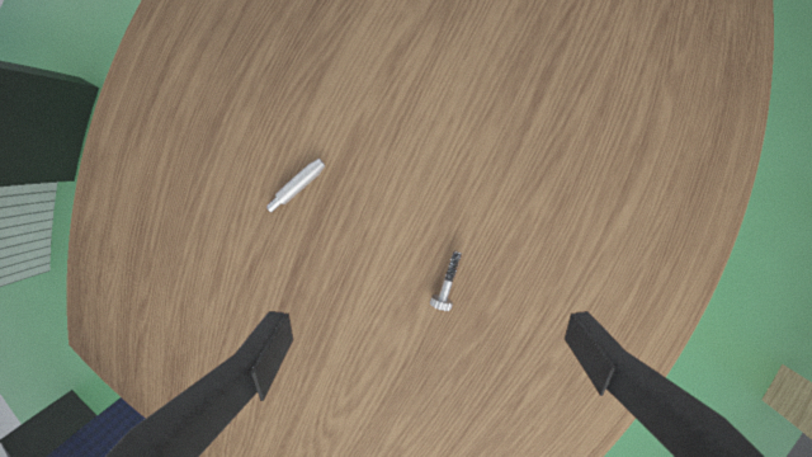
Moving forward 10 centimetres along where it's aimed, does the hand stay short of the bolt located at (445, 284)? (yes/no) No
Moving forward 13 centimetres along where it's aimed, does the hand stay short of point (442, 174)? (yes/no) No
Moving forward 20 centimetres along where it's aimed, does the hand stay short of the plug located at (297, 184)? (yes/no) No
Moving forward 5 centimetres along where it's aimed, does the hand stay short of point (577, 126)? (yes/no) Yes
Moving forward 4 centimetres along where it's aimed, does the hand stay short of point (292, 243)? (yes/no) Yes
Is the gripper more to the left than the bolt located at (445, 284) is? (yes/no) Yes
